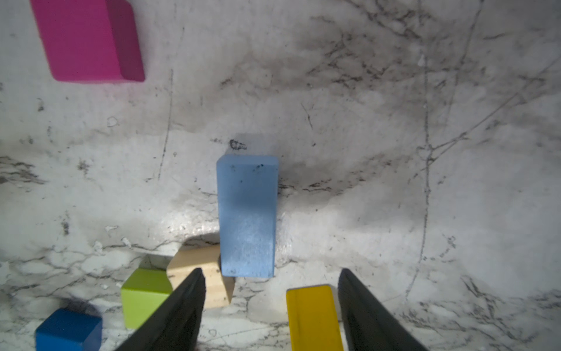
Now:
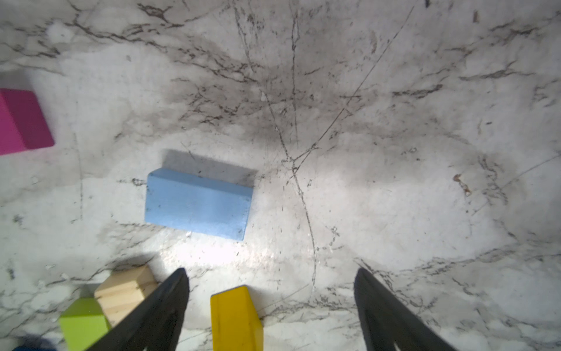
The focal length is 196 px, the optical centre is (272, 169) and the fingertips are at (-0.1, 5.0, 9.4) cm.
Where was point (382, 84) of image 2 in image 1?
out of view
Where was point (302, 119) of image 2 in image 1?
[461, 99]
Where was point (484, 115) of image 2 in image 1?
out of view
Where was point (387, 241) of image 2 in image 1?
[508, 263]
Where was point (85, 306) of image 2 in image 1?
[145, 280]
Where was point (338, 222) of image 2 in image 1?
[458, 232]
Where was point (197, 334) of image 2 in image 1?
[260, 327]
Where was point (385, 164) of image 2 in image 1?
[541, 172]
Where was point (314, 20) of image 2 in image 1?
out of view
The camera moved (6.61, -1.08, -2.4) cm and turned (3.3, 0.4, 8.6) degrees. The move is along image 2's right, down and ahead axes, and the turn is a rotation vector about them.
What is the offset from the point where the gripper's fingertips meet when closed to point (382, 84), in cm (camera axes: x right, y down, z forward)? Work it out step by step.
Match in image 1: out of view, so can't triangulate
Depth ≈ 11.7 cm
Right of the camera ≈ 6.6 cm
Down from the camera ≈ -4.7 cm
From the fingertips = (right, down, depth) - fingertips = (6.6, -4.7, 11.7) - (-0.1, 5.0, 9.4) = (6.7, -9.7, 2.3) cm
Between the fingers? no
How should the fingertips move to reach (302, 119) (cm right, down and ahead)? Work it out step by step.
Match in image 1: (461, 99)
Lens distortion: small
With the camera's turn undone = (461, 99) rotated by (-3.3, -0.4, -8.6) degrees = (443, 85)
Disparity in x = 443 - 302 = 141 px
Pixels from centre = 443 - 272 = 171 px
Depth = (focal length · move right - pixels from centre · move ahead) / disparity = (196 · 6.61 - 171 · (-2.4)) / 141 = (1295.56 - (-410.4)) / 141 = 1705.96 / 141 = 12.1 cm
Right of the camera ≈ 1.9 cm
Down from the camera ≈ -2.8 cm
From the fingertips = (right, down, depth) - fingertips = (1.9, -2.8, 12.1) - (-0.1, 5.0, 9.4) = (2.0, -7.8, 2.7) cm
Between the fingers? no
